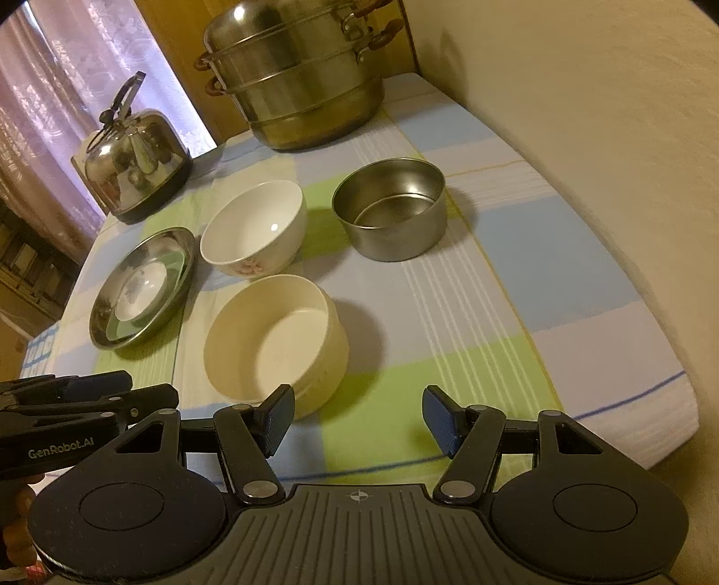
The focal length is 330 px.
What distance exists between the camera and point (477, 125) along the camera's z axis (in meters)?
0.436

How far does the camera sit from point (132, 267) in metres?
0.448

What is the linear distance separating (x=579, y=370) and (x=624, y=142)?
18.8cm

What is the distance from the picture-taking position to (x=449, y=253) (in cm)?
30.6

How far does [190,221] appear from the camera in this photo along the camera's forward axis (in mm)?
507

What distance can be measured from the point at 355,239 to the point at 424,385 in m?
0.149

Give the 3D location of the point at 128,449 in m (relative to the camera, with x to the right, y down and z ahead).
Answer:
(-0.057, 0.038, 0.062)

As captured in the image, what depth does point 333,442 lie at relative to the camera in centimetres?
23.0

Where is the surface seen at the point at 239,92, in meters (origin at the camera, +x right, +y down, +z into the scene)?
(-0.189, -0.322, 0.445)

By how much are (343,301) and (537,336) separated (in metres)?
0.171

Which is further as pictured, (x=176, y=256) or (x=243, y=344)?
(x=176, y=256)

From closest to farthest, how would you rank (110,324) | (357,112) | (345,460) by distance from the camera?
(345,460)
(110,324)
(357,112)

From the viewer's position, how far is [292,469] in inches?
8.84

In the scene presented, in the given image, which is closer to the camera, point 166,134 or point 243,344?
point 243,344

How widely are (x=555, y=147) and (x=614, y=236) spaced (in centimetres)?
12.0

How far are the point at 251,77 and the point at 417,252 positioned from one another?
0.373 m

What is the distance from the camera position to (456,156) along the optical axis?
399 mm

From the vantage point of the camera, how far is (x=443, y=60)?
49.4 cm

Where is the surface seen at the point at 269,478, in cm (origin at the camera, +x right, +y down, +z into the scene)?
(-1.8, 3.7, 5.9)

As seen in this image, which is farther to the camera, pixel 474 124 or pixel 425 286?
pixel 474 124

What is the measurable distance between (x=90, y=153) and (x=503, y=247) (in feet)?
2.475

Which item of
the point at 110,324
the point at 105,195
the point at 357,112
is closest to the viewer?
the point at 110,324

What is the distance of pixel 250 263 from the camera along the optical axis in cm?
29.7
